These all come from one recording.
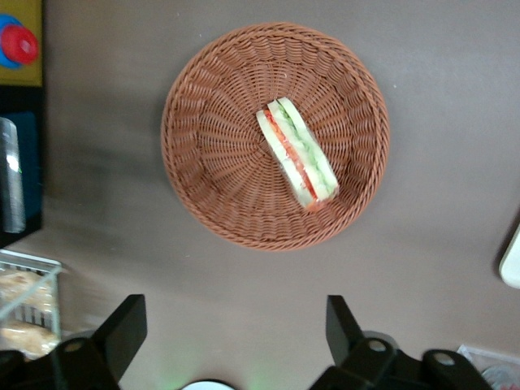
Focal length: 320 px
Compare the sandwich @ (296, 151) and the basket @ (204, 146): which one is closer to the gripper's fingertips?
The sandwich
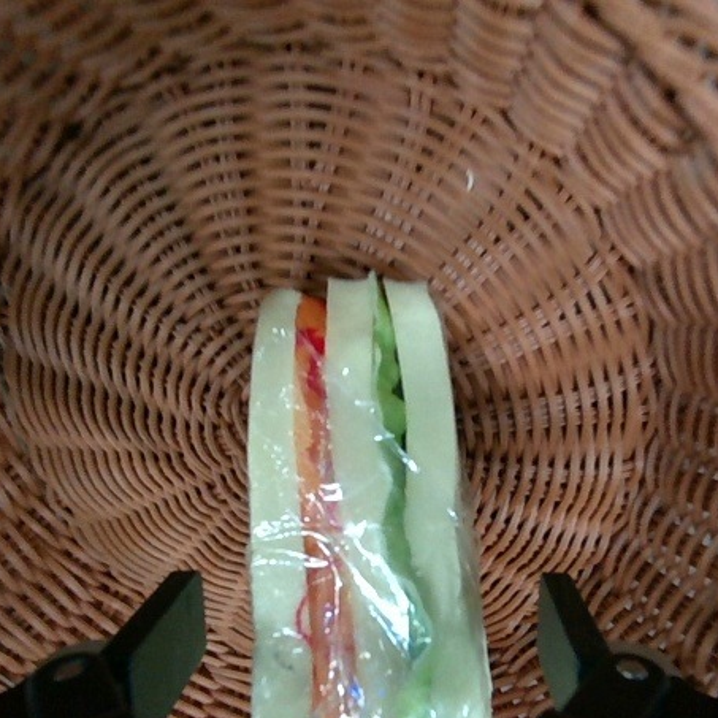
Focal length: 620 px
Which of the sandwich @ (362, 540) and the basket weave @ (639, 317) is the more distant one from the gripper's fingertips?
The basket weave
